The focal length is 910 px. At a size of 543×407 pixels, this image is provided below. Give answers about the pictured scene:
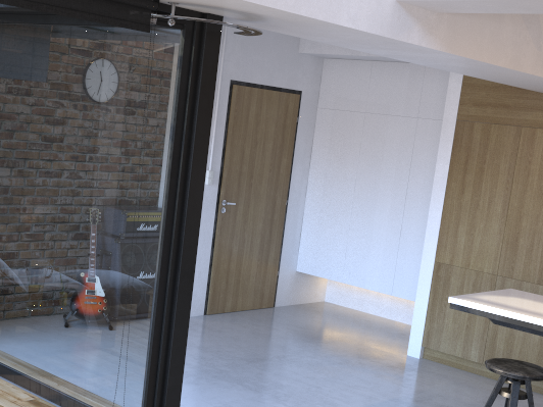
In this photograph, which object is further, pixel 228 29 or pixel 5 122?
pixel 228 29

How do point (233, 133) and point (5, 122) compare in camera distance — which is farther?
point (233, 133)

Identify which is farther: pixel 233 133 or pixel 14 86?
pixel 233 133

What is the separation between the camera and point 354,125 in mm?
8707

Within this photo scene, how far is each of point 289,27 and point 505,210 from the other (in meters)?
3.46

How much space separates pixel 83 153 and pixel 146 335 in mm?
904

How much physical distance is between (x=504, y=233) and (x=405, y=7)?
327 centimetres

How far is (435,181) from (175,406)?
3903 millimetres

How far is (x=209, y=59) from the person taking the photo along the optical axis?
4.09 m

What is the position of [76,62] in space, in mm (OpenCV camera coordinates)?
(-820, -589, 3802)

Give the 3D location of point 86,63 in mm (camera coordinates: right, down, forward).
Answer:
(-782, -588, 3826)

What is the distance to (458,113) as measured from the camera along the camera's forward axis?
7399 millimetres

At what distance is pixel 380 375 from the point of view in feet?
22.6

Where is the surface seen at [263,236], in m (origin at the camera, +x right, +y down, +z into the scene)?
(-0.07, 0.31, 8.66)

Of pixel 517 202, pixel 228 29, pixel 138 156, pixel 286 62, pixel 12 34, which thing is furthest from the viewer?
pixel 286 62

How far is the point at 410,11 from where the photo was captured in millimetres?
4342

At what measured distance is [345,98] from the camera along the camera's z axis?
28.8 feet

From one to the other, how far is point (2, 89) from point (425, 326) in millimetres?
4809

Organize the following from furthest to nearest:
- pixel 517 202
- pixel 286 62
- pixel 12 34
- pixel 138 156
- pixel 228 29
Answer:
1. pixel 286 62
2. pixel 228 29
3. pixel 517 202
4. pixel 138 156
5. pixel 12 34

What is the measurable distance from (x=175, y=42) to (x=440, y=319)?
423cm

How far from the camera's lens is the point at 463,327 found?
733 centimetres

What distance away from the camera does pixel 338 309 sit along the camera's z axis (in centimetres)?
925

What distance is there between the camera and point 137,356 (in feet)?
13.6
